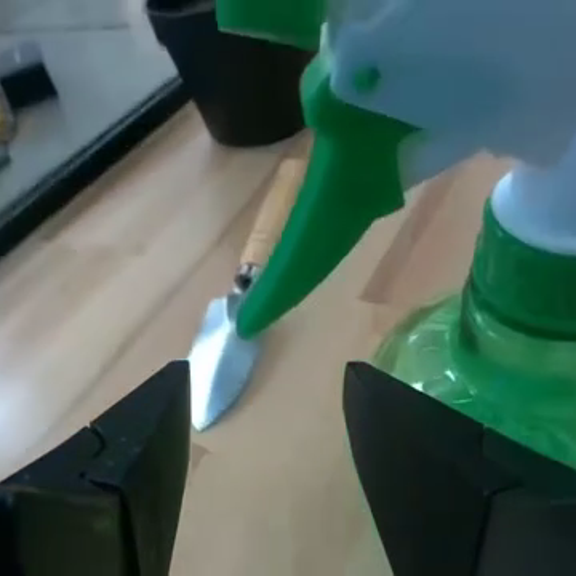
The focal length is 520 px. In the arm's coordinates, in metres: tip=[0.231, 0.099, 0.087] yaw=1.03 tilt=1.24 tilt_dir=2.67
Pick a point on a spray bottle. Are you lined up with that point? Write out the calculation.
Spray bottle: pixel (535, 80)
Spot straight below the gripper: (314, 566)
Error right in the image ≈ 0.046 m
Error up in the image ≈ 0.002 m
Image right, in the arm's axes = (cos(yaw), sin(yaw)) = (cos(1.03), sin(1.03)) = (0.515, 0.857)
Image up, in the arm's axes = (-sin(yaw), cos(yaw)) = (-0.857, 0.515)
Move = error right × image right + error up × image up = 0.046 × (0.515, 0.857) + 0.002 × (-0.857, 0.515) = (0.022, 0.040) m
Goal = tip + move = (0.231, 0.099) + (0.022, 0.040) = (0.253, 0.139) m
Distance to move = √(0.022² + 0.040²) = 0.046 m
Lined up (within 0.02 m)? 0.046 ≥ 0.02, so no
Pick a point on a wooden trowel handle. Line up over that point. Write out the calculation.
Wooden trowel handle: pixel (261, 232)
Spot straight below the gripper: (314, 566)
Error right in the image ≈ -0.004 m
Error up in the image ≈ 0.160 m
Image right, in the arm's axes = (cos(yaw), sin(yaw)) = (cos(1.03), sin(1.03)) = (0.515, 0.857)
Image up, in the arm's axes = (-sin(yaw), cos(yaw)) = (-0.857, 0.515)
Move = error right × image right + error up × image up = -0.004 × (0.515, 0.857) + 0.160 × (-0.857, 0.515) = (-0.139, 0.079) m
Goal = tip + move = (0.231, 0.099) + (-0.139, 0.079) = (0.092, 0.178) m
Distance to move = √((-0.139)² + 0.079²) = 0.160 m
Lined up already (within 0.02 m)? 0.160 ≥ 0.02, so no
